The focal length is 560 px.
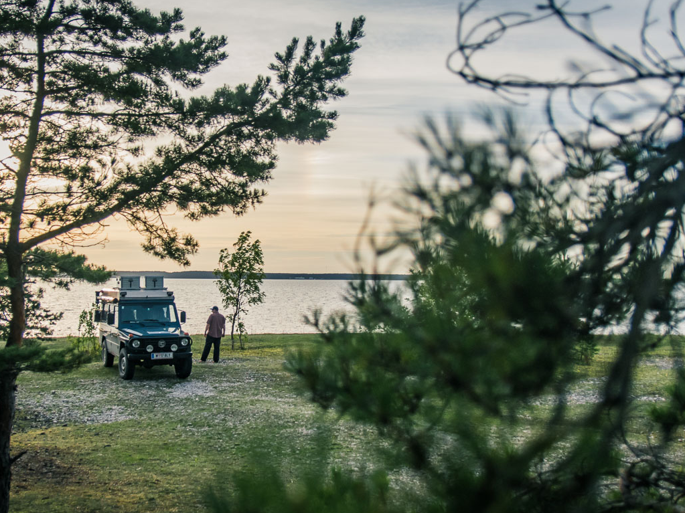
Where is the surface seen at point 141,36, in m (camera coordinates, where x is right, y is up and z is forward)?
(-2.70, 2.96, 7.36)

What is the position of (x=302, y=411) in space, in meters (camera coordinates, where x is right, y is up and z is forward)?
(-0.78, -3.01, 10.82)

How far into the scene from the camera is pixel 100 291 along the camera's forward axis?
16.6 metres

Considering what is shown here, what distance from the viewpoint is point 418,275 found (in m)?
1.71

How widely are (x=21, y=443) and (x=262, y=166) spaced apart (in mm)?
5913

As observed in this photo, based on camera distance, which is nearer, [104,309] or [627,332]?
[627,332]

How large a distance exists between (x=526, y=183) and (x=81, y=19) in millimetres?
7023

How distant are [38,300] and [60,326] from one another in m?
48.1

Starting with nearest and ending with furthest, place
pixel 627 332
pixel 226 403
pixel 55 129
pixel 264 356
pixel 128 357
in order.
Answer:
pixel 627 332, pixel 55 129, pixel 226 403, pixel 128 357, pixel 264 356

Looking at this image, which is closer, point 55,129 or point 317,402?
point 317,402

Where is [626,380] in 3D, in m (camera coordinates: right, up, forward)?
(0.51, -0.22, 1.03)

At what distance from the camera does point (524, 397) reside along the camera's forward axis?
127 centimetres

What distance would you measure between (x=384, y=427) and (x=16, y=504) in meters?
6.49

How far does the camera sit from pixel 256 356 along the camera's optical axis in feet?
62.0

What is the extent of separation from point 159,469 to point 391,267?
267 inches

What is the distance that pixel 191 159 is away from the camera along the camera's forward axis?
24.9 ft

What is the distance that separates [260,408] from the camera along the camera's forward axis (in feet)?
36.1

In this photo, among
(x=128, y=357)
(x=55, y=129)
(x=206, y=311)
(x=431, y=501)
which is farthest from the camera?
(x=206, y=311)

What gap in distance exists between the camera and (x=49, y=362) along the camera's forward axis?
5.12m

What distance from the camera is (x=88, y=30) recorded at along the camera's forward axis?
6945 millimetres

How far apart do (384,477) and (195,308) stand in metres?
72.3

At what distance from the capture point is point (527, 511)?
4.80ft

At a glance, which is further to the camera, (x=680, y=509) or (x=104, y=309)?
(x=104, y=309)
